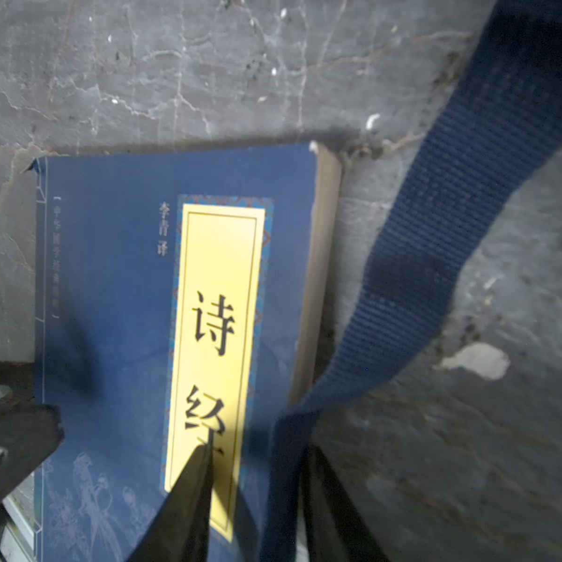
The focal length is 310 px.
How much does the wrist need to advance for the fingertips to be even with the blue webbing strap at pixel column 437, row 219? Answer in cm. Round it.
Roughly 1 centimeter.

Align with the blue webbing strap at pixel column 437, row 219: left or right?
Right.

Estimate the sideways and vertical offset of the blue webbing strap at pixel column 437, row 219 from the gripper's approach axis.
You'd move 0.043 m right and 0.066 m up.

